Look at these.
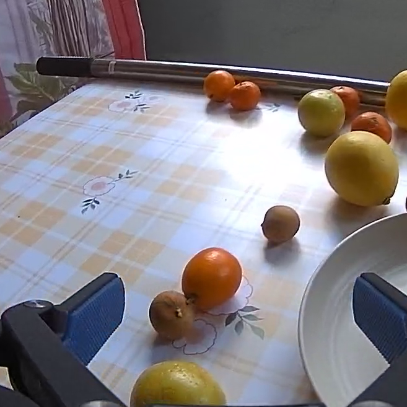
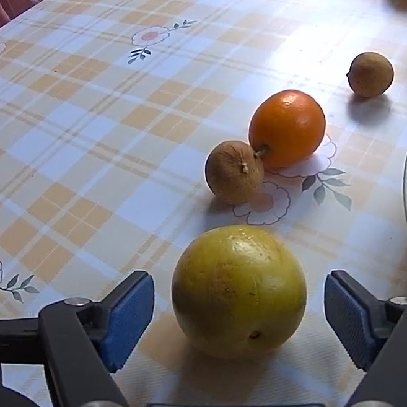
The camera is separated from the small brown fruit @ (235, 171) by 8.0 inches.
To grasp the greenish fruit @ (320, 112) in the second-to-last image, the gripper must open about 1.8 inches.
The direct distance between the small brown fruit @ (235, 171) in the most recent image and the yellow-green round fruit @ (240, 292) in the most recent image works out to 3.5 inches.
